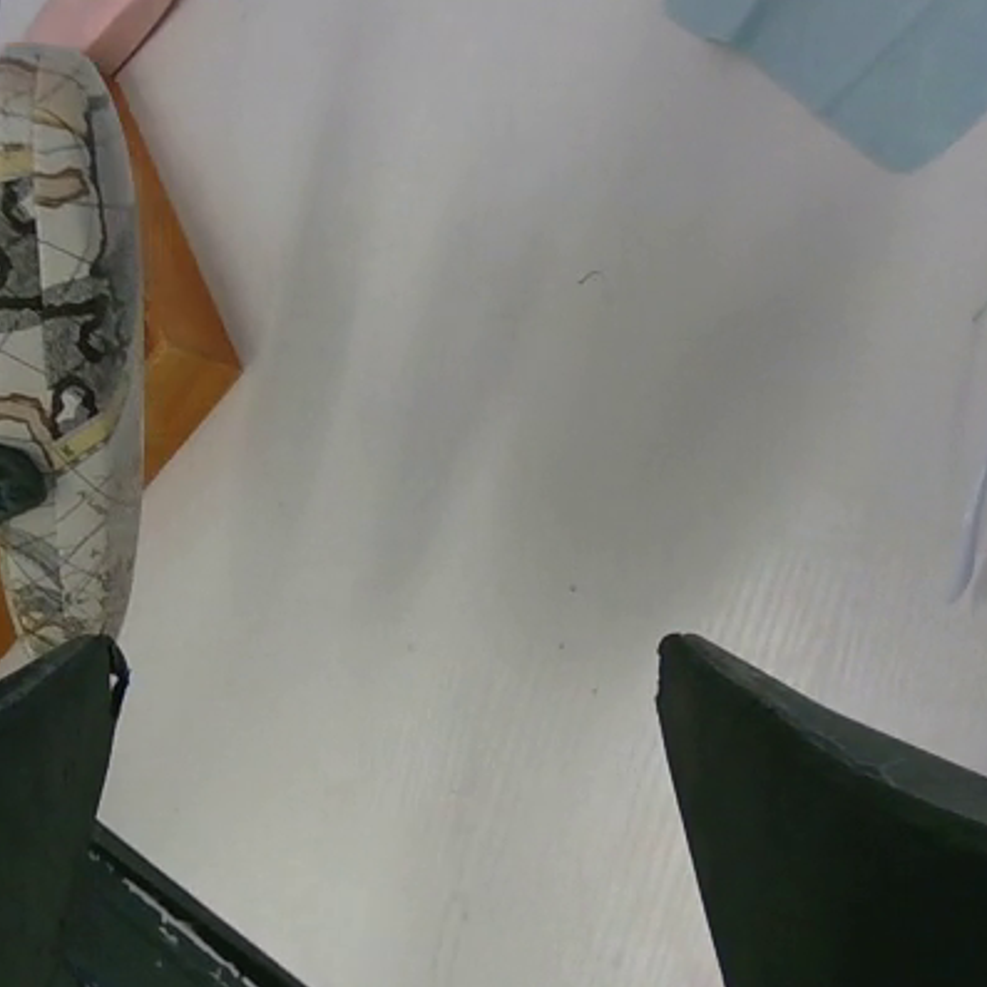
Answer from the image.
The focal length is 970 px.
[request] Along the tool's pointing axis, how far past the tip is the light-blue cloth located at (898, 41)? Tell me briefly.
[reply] About 22.4 cm along the axis.
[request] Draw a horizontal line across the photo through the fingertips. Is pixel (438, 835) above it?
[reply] Nope.
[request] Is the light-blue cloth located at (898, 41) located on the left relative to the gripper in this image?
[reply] Nope.
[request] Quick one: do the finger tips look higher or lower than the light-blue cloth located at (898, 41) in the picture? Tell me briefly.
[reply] The finger tips are lower in the picture.
